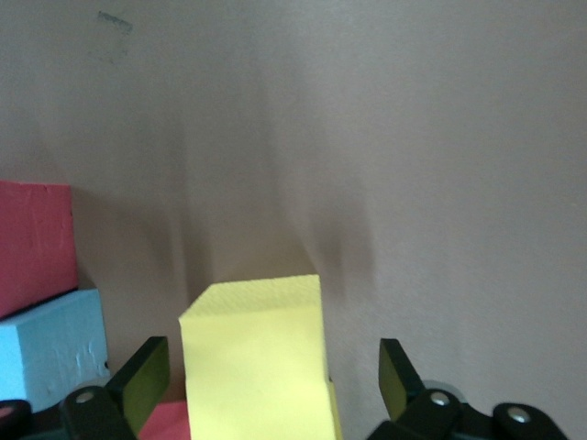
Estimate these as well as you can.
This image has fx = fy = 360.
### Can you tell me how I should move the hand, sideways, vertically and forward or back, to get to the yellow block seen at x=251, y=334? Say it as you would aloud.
left one centimetre, up two centimetres and back three centimetres

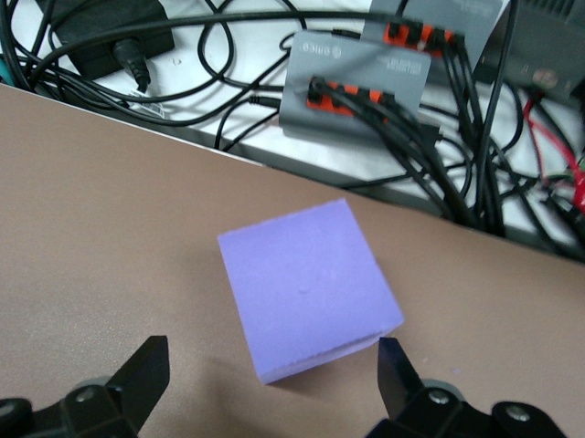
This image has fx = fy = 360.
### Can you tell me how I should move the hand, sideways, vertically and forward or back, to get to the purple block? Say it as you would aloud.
right two centimetres, up three centimetres and back two centimetres

